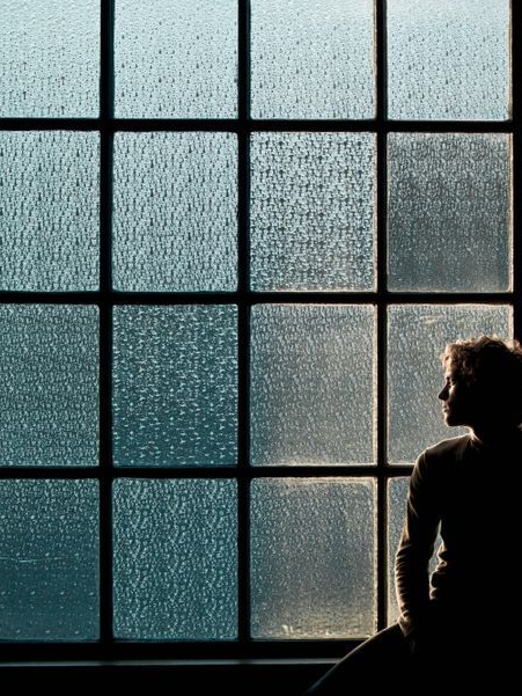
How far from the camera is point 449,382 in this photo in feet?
5.64

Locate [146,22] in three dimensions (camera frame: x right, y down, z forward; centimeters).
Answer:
(-30, -86, 202)

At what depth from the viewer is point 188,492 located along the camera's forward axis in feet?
6.72

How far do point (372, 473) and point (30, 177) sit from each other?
1.19m

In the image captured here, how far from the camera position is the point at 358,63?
6.72ft

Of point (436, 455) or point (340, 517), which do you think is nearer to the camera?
point (436, 455)

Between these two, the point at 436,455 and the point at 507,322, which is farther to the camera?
the point at 507,322

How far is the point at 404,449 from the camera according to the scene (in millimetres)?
2061

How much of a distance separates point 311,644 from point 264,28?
5.34 ft

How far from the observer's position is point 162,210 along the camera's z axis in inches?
79.9

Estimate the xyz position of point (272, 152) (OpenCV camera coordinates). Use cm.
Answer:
(3, -52, 204)

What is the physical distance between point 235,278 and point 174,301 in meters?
0.17

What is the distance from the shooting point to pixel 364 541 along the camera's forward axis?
6.81 ft

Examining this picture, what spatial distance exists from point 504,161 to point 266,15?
741 millimetres

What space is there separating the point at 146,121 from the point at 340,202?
1.82 ft

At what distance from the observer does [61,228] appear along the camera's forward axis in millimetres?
2021

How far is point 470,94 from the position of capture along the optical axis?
2066 millimetres

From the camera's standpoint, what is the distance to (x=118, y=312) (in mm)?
2035

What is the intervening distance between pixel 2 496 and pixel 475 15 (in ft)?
5.88

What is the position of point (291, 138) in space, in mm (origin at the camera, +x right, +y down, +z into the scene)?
(80, -554, 2038)
